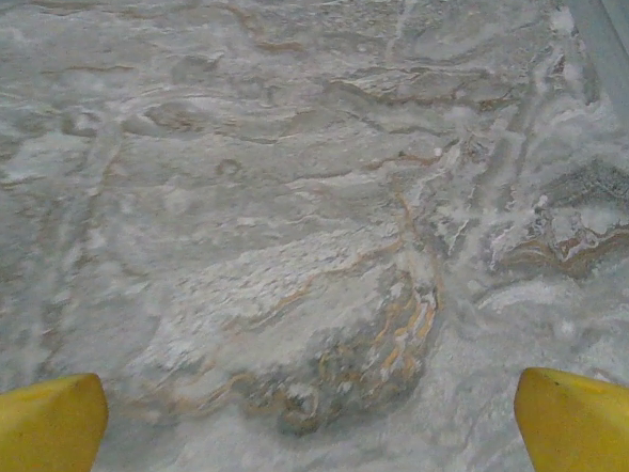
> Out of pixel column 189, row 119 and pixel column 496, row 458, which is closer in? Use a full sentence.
Looking at pixel column 189, row 119 and pixel column 496, row 458, what sits nearer the lens is pixel column 496, row 458.
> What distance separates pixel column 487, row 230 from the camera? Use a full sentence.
Measured from the camera, pixel column 487, row 230 is 23.0 centimeters away.
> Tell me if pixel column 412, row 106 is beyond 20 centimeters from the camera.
yes
